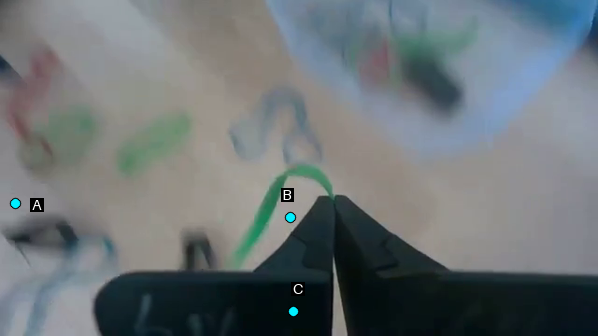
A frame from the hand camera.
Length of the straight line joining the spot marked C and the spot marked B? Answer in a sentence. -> The segment joining the spot marked C and the spot marked B has a length of 8.8 inches.
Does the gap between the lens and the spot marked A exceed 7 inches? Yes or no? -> yes
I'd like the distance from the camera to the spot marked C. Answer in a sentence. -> The camera sees the spot marked C at a depth of 1.4 inches.
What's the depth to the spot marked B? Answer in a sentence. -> Seen from the camera, the spot marked B lies at a depth of 10.1 inches.
